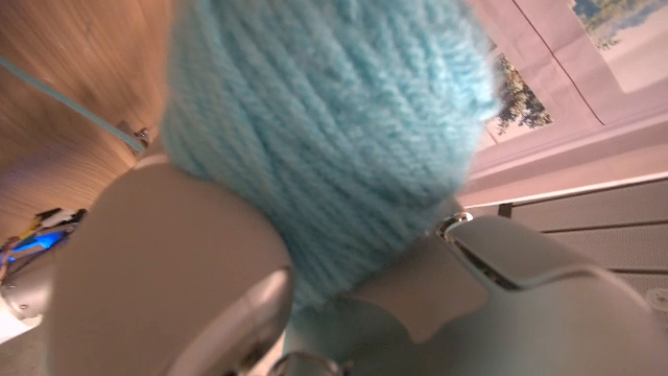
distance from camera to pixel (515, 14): 39.9 centimeters.
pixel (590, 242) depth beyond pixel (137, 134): 52.4 centimeters.
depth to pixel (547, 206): 117.2 centimeters.
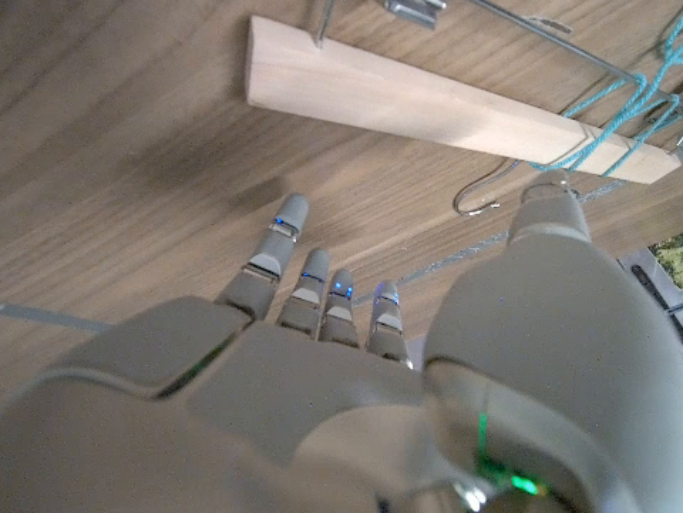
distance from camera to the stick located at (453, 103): 14.1 centimeters.
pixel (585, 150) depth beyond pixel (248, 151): 2.9 centimeters.
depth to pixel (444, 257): 31.3 centimeters.
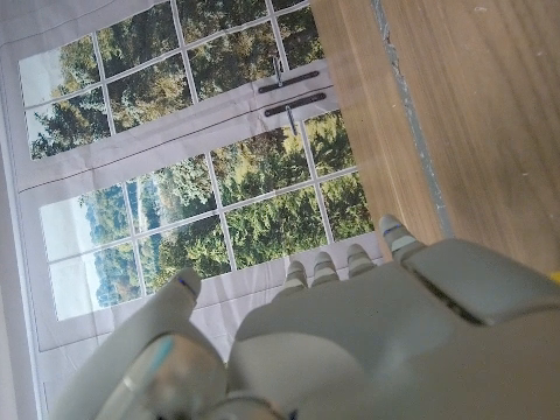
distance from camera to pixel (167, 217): 52.4 centimeters.
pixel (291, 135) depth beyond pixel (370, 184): 8.2 centimeters.
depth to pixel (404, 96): 23.4 centimeters.
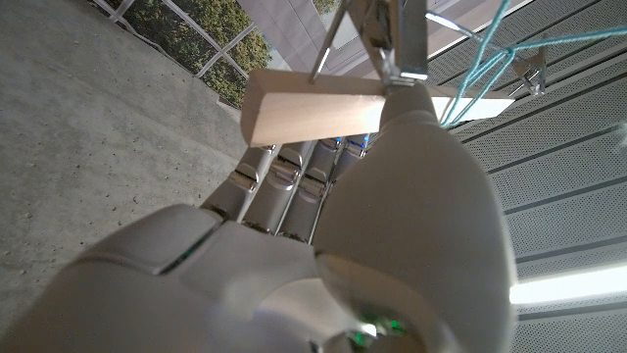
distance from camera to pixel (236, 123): 81.9 centimeters.
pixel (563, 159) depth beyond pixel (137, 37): 52.3 centimeters.
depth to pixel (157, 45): 54.2 centimeters.
